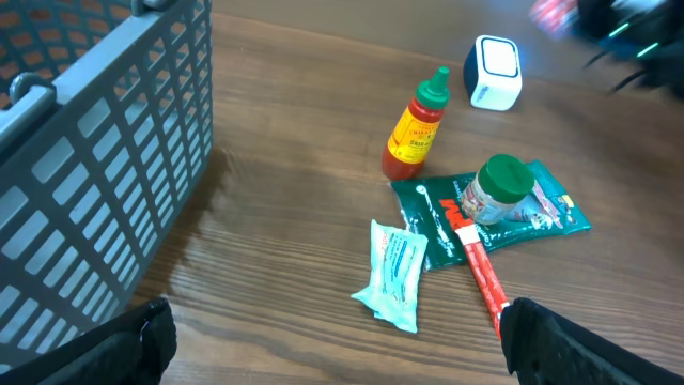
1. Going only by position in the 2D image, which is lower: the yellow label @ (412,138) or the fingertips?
In the 2D image, the fingertips appear lower than the yellow label @ (412,138).
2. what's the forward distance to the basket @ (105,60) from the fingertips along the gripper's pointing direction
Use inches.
Roughly 5.1 in.
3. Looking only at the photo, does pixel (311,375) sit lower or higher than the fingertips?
Pixel (311,375) is lower in the photo.
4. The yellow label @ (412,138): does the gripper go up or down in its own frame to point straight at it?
Move the gripper down.
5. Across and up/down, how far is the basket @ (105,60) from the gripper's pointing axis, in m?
It's 0.130 m left and 0.055 m up in the gripper's frame.
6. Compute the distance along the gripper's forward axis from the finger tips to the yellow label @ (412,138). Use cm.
Approx. 37.7 cm.
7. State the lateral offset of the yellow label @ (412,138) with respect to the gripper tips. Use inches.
About 3.6 in right.
